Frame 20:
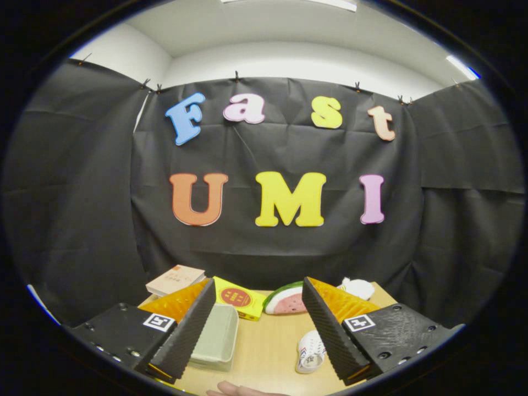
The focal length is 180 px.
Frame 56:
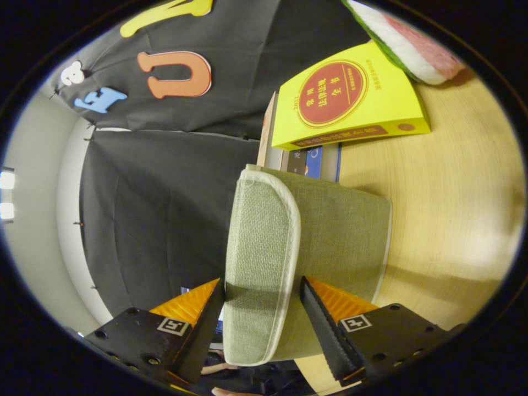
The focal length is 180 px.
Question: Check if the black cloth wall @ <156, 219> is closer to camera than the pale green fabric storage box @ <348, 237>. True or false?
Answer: false

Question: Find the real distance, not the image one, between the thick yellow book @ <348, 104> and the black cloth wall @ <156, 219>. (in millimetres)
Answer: about 1108 mm

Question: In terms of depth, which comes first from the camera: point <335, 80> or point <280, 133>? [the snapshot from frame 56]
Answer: point <335, 80>

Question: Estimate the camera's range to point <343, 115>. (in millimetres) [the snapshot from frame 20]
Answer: about 840 mm

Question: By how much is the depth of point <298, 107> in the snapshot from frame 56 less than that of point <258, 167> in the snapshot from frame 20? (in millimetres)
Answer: 573 mm

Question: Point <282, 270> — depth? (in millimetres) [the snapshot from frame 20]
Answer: about 837 mm

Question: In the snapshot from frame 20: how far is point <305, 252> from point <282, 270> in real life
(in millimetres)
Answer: about 159 mm

